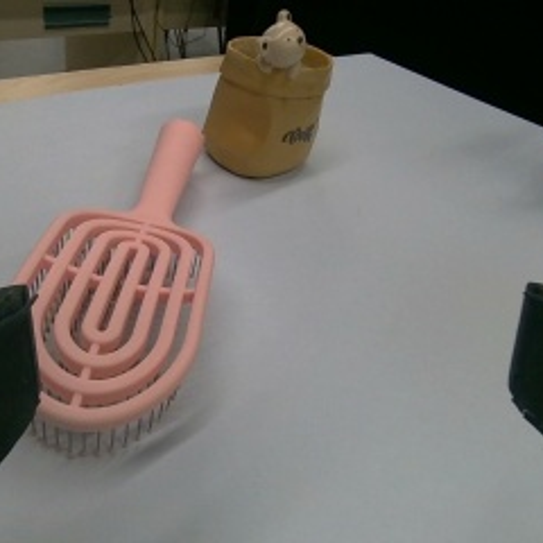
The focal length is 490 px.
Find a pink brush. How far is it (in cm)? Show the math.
Position in the image: (116, 270)
Endpoints: (40, 294), (209, 280)
Span in pixels = sqrt((209 - 40)^2 + (294 - 280)^2) = 170 px
Actual span: about 6.6 cm
Distance from the camera = focal length * actual span / span in pixels = 490 * 6.6 / 170 = 19.0 cm
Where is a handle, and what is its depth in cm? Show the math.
Position in the image: (177, 152)
Endpoints: (149, 163), (188, 176)
Span in pixels = sqrt((188 - 149)^2 + (176 - 163)^2) = 41 px
Actual span: about 2.4 cm
Distance from the camera = focal length * actual span / span in pixels = 490 * 2.4 / 41 = 28.7 cm
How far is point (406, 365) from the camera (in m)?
0.234
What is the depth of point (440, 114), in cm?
52.5
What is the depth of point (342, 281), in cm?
27.6
